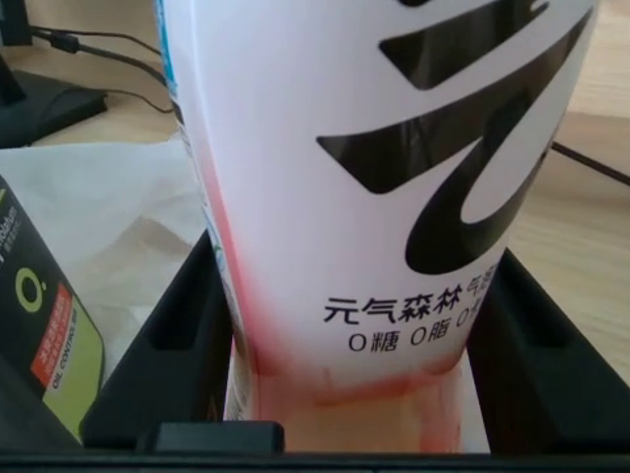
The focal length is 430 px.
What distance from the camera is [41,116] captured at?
43.9 centimetres

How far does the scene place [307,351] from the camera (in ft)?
0.26

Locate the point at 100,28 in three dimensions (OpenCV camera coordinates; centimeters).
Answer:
(-27.4, -26.6, 54.3)

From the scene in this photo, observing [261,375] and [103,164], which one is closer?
[261,375]

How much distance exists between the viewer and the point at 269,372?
8.7 centimetres

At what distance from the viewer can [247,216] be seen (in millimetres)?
64

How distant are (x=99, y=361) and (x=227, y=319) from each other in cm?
11.5

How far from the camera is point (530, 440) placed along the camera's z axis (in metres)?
0.07

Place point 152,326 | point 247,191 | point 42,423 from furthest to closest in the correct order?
point 42,423 → point 152,326 → point 247,191

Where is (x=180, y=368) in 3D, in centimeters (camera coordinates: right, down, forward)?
(-2.4, 2.3, 7.6)

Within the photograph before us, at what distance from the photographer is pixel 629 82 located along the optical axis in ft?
1.07

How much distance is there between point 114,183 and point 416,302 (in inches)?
8.60

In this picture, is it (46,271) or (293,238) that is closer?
(293,238)

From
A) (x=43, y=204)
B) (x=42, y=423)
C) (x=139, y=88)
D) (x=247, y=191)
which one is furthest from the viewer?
(x=139, y=88)

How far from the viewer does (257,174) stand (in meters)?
0.06

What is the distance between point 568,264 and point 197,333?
213mm

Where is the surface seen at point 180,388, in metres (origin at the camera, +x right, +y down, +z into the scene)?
(-0.023, 0.026, 0.072)

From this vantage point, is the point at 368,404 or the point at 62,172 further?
the point at 62,172

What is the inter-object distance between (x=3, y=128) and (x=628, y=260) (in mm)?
534

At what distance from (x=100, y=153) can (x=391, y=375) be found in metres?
0.22

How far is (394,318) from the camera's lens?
7.3 centimetres

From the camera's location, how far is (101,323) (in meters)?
0.21
